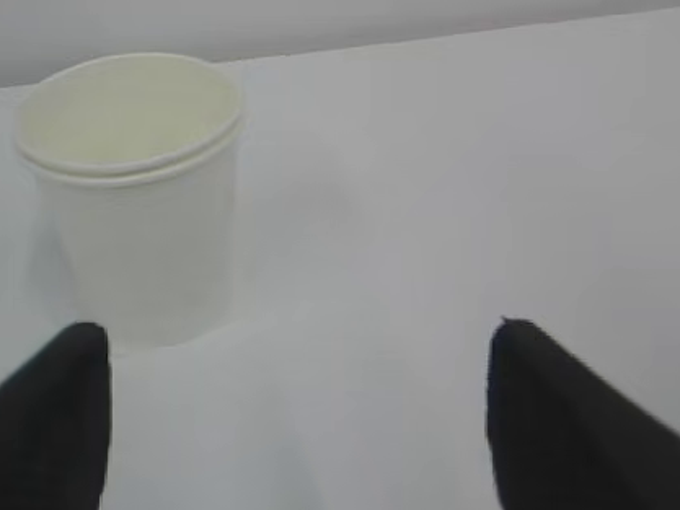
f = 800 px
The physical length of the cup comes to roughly 0.10 meters.
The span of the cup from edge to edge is 0.06 meters.
